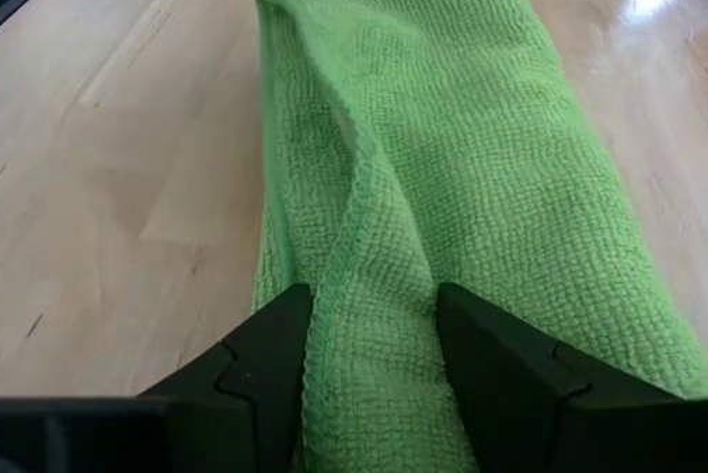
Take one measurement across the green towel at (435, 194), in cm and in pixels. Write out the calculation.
True size ≈ 9.4 cm
Edges: (263, 248), (599, 144)
Apparent size = √((599 − 263)² + (248 − 144)²) = 352 px
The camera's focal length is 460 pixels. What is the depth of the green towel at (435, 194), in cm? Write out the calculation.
Depth = focal length × true size ÷ apparent size = 460 × 9.4 ÷ 352 = 12.3 cm
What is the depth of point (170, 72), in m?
0.166
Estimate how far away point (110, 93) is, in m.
0.159
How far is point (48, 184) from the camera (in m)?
0.133
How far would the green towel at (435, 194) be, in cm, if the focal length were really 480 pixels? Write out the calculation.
Depth = focal length × true size ÷ apparent size = 480 × 9.4 ÷ 352 = 12.8 cm
